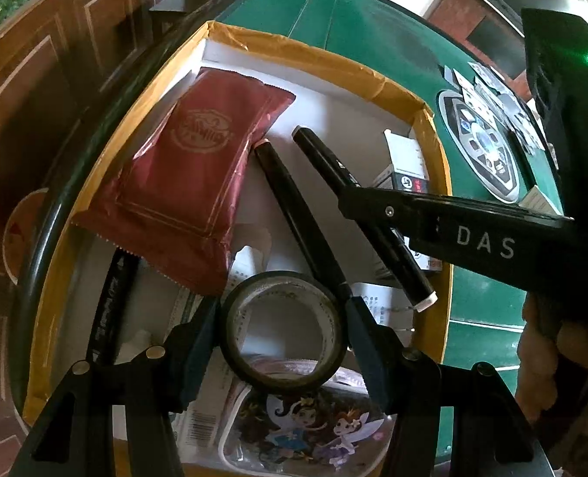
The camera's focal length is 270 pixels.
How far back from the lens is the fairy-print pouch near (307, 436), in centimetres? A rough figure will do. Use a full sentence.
Seen from the camera, the fairy-print pouch near (307, 436) lies at a depth of 11 cm.
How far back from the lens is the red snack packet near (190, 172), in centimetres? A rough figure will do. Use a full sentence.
Seen from the camera, the red snack packet near (190, 172) lies at a depth of 13 cm.
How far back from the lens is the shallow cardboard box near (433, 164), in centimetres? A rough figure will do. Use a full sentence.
Seen from the camera, the shallow cardboard box near (433, 164) lies at a depth of 19 cm.
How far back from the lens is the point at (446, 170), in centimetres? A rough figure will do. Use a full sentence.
Seen from the camera, the point at (446, 170) lies at a depth of 18 cm.
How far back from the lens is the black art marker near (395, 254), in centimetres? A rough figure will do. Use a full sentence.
Seen from the camera, the black art marker near (395, 254) lies at a depth of 14 cm.
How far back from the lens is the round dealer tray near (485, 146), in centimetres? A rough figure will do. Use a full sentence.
Seen from the camera, the round dealer tray near (485, 146) lies at a depth of 30 cm.
